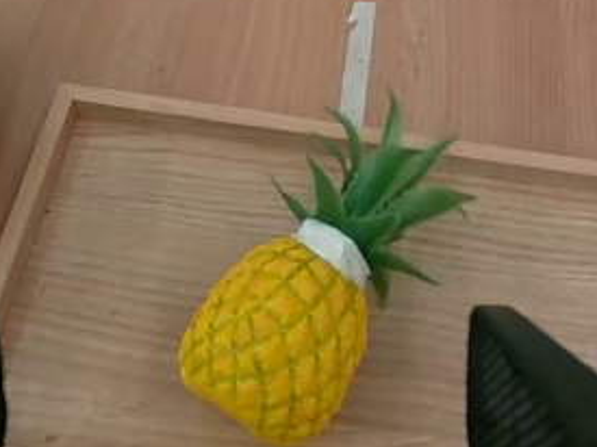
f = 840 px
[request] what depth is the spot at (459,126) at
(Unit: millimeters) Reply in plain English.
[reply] The spot at (459,126) has a depth from the camera of 395 millimeters.
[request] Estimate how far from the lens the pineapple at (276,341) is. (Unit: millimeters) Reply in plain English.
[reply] From the lens, the pineapple at (276,341) is about 280 millimeters away.
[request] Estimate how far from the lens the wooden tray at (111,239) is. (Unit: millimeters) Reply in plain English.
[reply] The wooden tray at (111,239) appears at a camera distance of 356 millimeters.
